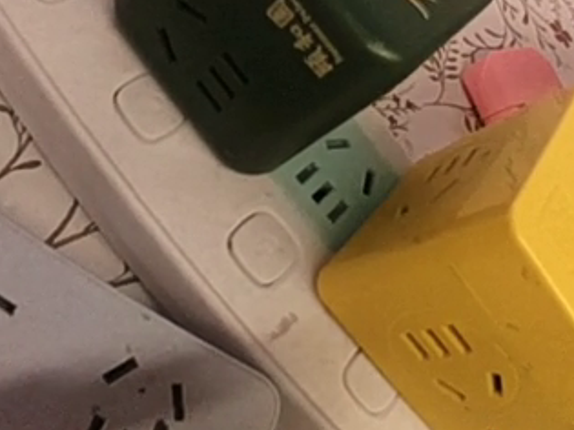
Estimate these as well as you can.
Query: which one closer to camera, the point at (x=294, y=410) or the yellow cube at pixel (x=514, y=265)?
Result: The yellow cube at pixel (x=514, y=265)
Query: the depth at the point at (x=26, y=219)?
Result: ~14.5 cm
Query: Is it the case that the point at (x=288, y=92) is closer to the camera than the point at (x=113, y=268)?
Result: Yep
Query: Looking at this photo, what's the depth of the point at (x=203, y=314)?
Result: ~13.7 cm
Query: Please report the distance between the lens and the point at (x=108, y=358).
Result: ~11.9 cm
